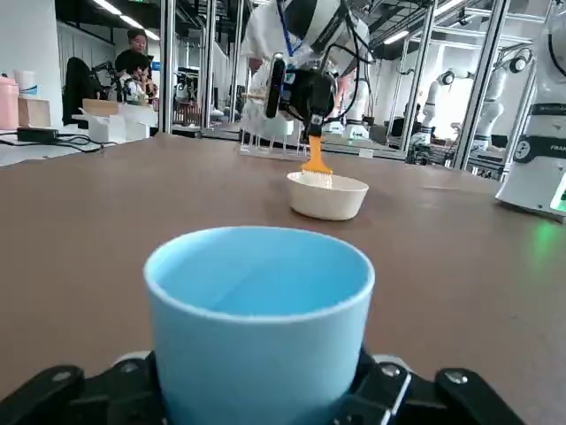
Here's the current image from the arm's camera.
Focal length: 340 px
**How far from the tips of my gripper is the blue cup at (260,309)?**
~2.1 centimetres

